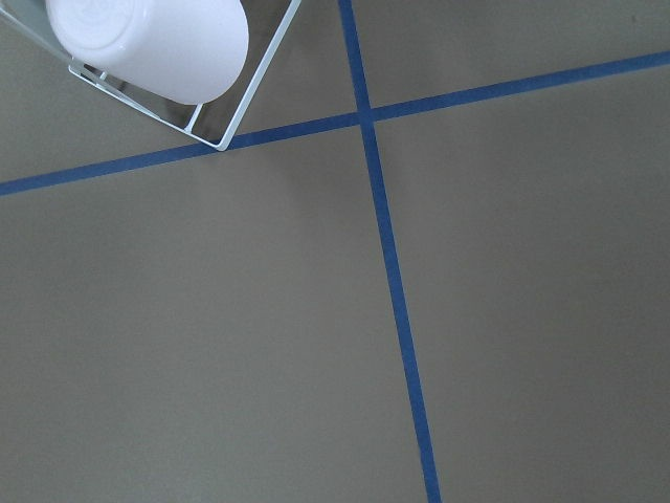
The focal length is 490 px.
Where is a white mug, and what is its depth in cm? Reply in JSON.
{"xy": [180, 49], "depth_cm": 23.9}
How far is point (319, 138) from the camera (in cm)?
37.1
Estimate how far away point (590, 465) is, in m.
0.360
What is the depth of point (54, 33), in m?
0.223
